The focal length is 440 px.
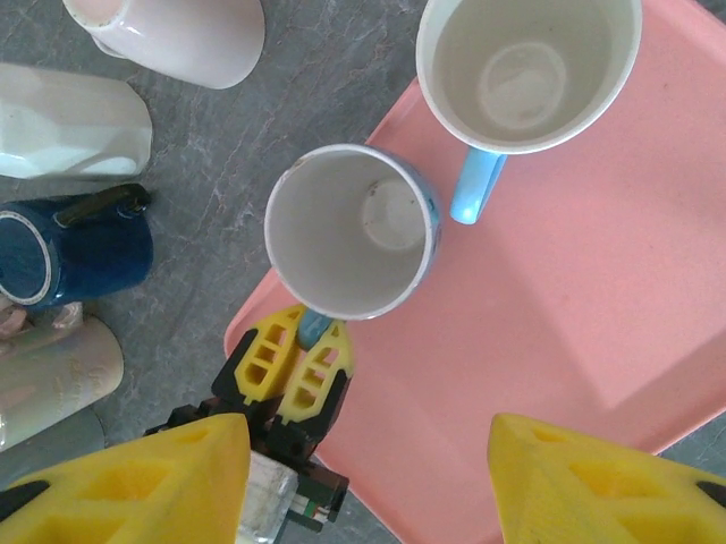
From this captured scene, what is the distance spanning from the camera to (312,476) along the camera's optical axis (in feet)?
0.672

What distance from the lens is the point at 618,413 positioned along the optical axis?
0.942ft

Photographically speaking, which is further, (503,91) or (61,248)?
(61,248)

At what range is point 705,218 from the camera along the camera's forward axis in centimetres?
25.0

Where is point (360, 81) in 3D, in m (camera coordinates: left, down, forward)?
(0.005, -0.127, 0.300)

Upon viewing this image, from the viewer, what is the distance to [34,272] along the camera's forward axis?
0.321 m

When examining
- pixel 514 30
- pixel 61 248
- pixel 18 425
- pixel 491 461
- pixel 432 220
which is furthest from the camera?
pixel 18 425

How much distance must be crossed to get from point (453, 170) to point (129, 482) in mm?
258

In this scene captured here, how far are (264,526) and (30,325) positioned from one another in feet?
1.435

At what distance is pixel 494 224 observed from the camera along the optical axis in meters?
0.289

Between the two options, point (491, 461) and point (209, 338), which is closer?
point (491, 461)

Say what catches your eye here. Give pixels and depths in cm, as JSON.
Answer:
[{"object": "blue mug", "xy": [352, 232], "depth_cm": 28.4}, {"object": "light-blue mug", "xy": [528, 68], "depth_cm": 25.7}]

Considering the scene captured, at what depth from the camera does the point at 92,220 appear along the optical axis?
34.0 centimetres

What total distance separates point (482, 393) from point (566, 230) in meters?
0.127

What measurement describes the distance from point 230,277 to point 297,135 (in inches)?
5.11

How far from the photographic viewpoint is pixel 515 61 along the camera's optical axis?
25.8 cm

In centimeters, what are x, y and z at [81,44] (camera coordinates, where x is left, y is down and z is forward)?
(24.1, -18.8, 36.9)

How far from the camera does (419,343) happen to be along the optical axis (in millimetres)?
324
